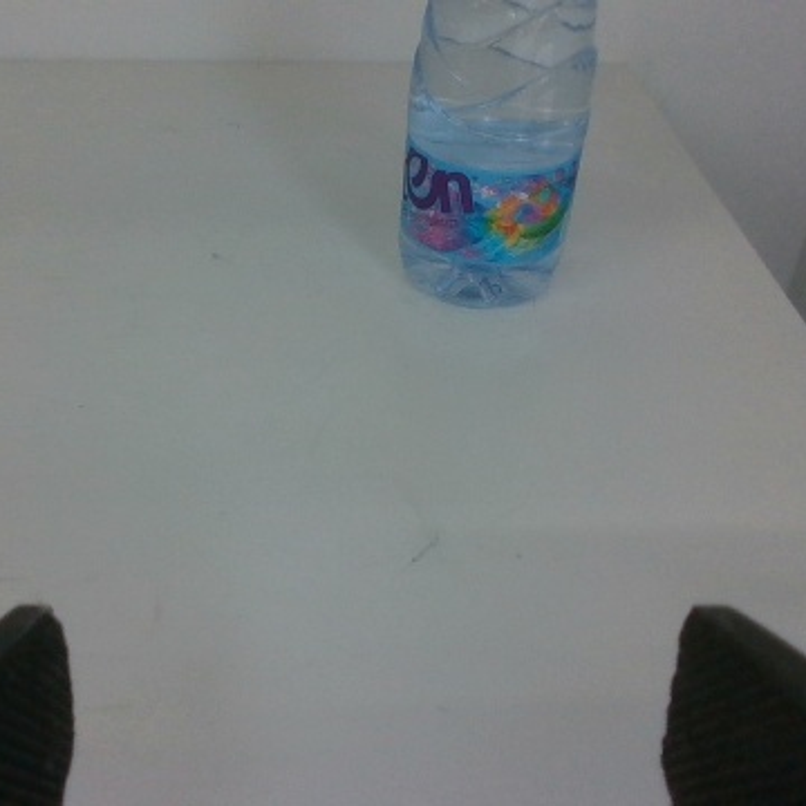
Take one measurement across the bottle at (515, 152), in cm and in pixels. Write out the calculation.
Physical size ~ 6.0 cm
Edges: (408, 144), (578, 157)
Size in the image = sqrt((578 - 408)**2 + (157 - 144)**2) = 170 px
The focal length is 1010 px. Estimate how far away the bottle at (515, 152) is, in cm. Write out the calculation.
Depth = focal length * physical size / size in the image = 1010 * 6.0 / 170 = 35.6 cm
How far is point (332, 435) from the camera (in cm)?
33.9
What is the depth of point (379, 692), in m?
0.26
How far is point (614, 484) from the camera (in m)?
0.32
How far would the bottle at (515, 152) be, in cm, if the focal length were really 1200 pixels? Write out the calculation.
Depth = focal length * physical size / size in the image = 1200 * 6.0 / 170 = 42.4 cm
